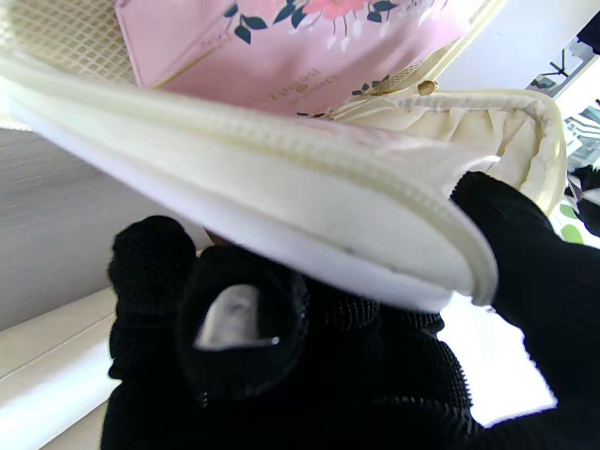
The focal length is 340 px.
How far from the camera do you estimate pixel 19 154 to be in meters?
0.200

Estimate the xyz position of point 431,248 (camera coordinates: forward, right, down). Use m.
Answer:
(0.073, 0.028, 0.005)

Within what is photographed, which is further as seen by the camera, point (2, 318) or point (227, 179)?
point (2, 318)

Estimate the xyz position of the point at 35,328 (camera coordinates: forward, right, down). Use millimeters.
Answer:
(338, -256, 100)

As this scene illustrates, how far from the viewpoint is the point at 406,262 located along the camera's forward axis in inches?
2.92

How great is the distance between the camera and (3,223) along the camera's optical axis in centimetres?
23.1

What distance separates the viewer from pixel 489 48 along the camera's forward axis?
0.482m

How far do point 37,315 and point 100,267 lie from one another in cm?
7.7

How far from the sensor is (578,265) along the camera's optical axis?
0.063 meters

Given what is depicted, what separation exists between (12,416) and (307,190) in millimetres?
381

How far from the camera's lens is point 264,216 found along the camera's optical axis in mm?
75

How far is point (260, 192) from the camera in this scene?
74 mm

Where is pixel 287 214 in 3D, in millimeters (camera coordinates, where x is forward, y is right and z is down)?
(75, -3, -2)

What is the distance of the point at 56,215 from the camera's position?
0.829ft

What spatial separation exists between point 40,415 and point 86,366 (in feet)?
0.166

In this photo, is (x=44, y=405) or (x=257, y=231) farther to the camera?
(x=44, y=405)

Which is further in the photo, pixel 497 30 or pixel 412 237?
pixel 497 30

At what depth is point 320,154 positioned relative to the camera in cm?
7.3

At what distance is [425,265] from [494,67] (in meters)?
0.632

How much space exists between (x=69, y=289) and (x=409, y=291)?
14.50 inches

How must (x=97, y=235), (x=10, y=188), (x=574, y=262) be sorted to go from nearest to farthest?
(x=574, y=262) < (x=10, y=188) < (x=97, y=235)

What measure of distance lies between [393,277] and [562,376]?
0.034m

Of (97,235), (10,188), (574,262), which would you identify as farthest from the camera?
(97,235)
